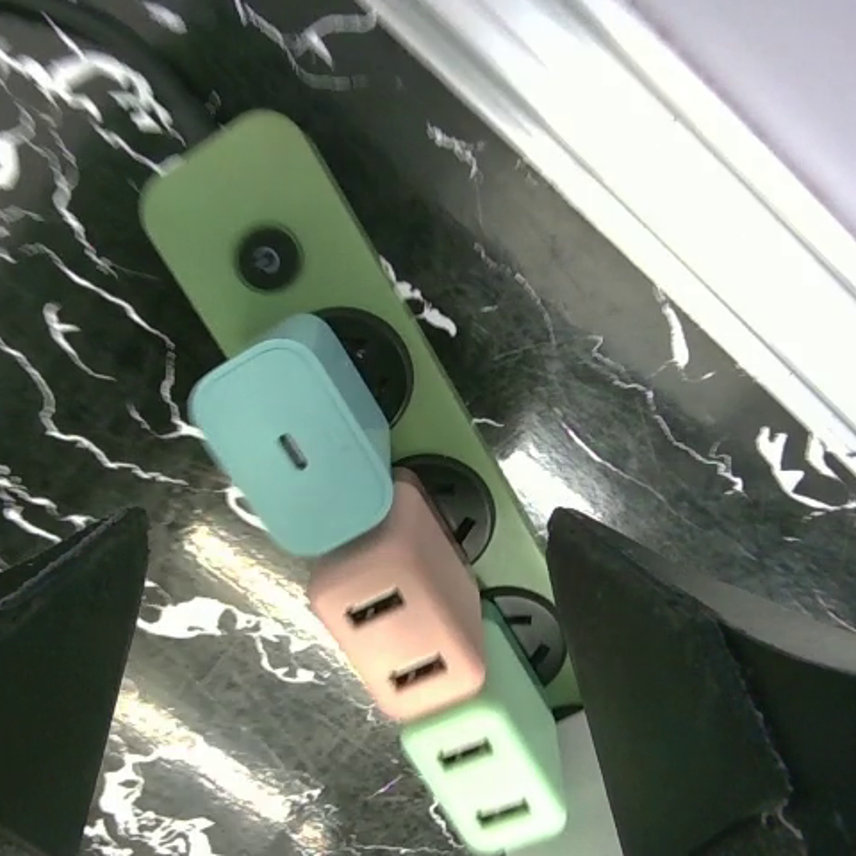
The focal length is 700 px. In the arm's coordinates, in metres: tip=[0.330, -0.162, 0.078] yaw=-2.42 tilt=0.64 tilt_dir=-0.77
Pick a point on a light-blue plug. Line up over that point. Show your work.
Light-blue plug: at (298, 455)
Going straight down, the gripper lands at: (344, 526)
Offset right in the image ≈ -0.008 m
Offset up in the image ≈ 0.018 m
Image right, in the arm's axes = (cos(yaw), sin(yaw)) = (cos(-2.42), sin(-2.42)) = (-0.751, -0.661)
Image up, in the arm's axes = (-sin(yaw), cos(yaw)) = (0.661, -0.751)
Move = offset right × image right + offset up × image up = -0.008 × (-0.751, -0.661) + 0.018 × (0.661, -0.751) = (0.018, -0.008) m
Target = tip + move = (0.330, -0.162) + (0.018, -0.008) = (0.348, -0.170) m
Length of the move = √(0.018² + (-0.008)²) = 0.01970 m
Lined up before the move (within 0.02 m)? 0.01970 < 0.02, so yes
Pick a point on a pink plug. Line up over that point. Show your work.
Pink plug: at (402, 617)
Going straight down, the gripper lands at: (344, 526)
Offset right in the image ≈ 0.012 m
Offset up in the image ≈ -0.016 m
Image right, in the arm's axes = (cos(yaw), sin(yaw)) = (cos(-2.42), sin(-2.42)) = (-0.751, -0.661)
Image up, in the arm's axes = (-sin(yaw), cos(yaw)) = (0.661, -0.751)
Move = offset right × image right + offset up × image up = 0.012 × (-0.751, -0.661) + (-0.016) × (0.661, -0.751) = (-0.020, 0.004) m
Target = tip + move = (0.330, -0.162) + (-0.020, 0.004) = (0.310, -0.158) m
Length of the move = √((-0.020)² + 0.004²) = 0.02040 m
Lined up before the move (within 0.02 m)? 0.02040 ≥ 0.02, so no
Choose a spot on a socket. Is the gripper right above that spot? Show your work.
Socket: at (243, 197)
Going straight down, the gripper lands at: (344, 526)
Offset right in the image ≈ -0.026 m
Offset up in the image ≈ 0.071 m
Image right, in the arm's axes = (cos(yaw), sin(yaw)) = (cos(-2.42), sin(-2.42)) = (-0.751, -0.661)
Image up, in the arm's axes = (-sin(yaw), cos(yaw)) = (0.661, -0.751)
Move = offset right × image right + offset up × image up = -0.026 × (-0.751, -0.661) + 0.071 × (0.661, -0.751) = (0.066, -0.036) m
Target = tip + move = (0.330, -0.162) + (0.066, -0.036) = (0.396, -0.198) m
Length of the move = √(0.066² + (-0.036)²) = 0.075 m
Lined up (within 0.02 m)? 0.075 ≥ 0.02, so no
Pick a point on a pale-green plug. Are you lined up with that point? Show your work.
Pale-green plug: at (494, 781)
Going straight down, the gripper lands at: (344, 526)
Offset right in the image ≈ 0.033 m
Offset up in the image ≈ -0.057 m
Image right, in the arm's axes = (cos(yaw), sin(yaw)) = (cos(-2.42), sin(-2.42)) = (-0.751, -0.661)
Image up, in the arm's axes = (-sin(yaw), cos(yaw)) = (0.661, -0.751)
Move = offset right × image right + offset up × image up = 0.033 × (-0.751, -0.661) + (-0.057) × (0.661, -0.751) = (-0.062, 0.021) m
Target = tip + move = (0.330, -0.162) + (-0.062, 0.021) = (0.268, -0.141) m
Length of the move = √((-0.062)² + 0.021²) = 0.065 m
Lined up (within 0.02 m)? 0.065 ≥ 0.02, so no
